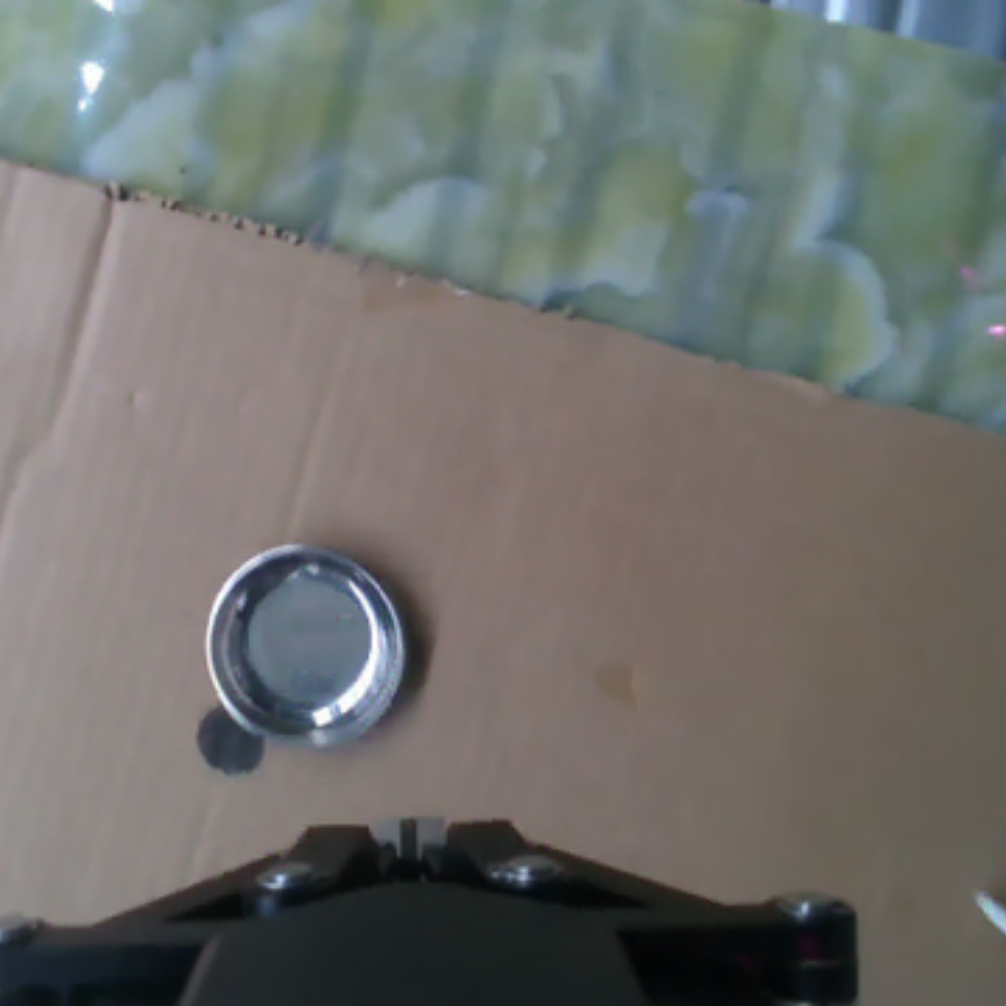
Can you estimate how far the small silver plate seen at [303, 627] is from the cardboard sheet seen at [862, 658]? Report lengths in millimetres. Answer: 173 millimetres
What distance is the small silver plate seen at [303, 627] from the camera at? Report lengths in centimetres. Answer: It's roughly 39.3 centimetres from the lens.
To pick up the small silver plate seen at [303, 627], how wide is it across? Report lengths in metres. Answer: Somewhere near 0.061 metres.
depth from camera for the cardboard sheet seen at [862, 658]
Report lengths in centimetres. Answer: About 39.1 centimetres.
